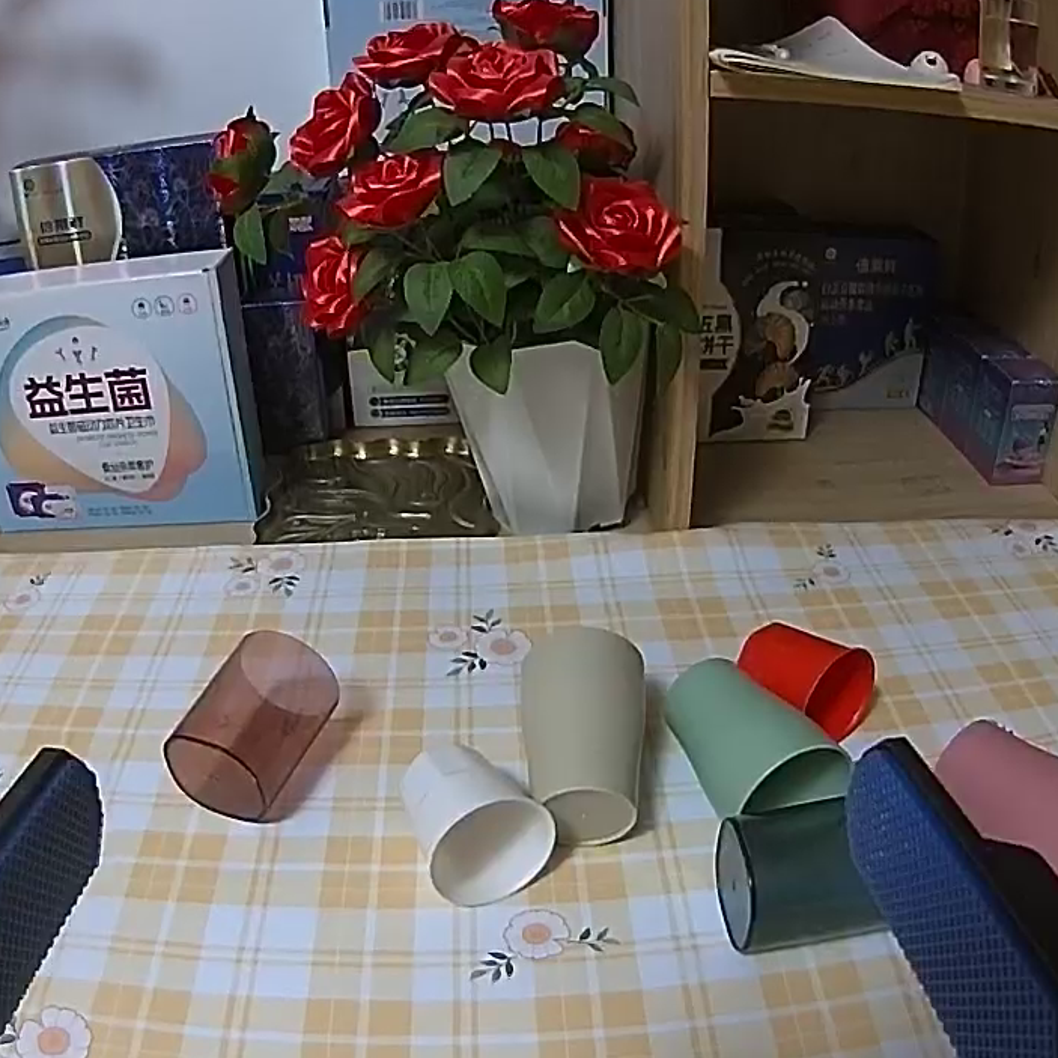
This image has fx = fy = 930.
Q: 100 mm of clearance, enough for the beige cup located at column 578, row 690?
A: yep
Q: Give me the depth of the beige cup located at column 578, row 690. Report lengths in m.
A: Approximately 0.487 m.
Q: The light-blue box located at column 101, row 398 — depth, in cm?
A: Looks like 77.5 cm.
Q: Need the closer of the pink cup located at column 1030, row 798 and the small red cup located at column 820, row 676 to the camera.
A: That would be the pink cup.
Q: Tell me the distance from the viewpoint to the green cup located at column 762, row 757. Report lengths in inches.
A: The camera is 16.8 in from the green cup located at column 762, row 757.
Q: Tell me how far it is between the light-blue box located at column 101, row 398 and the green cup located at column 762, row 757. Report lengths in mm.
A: About 621 mm, straight-line.
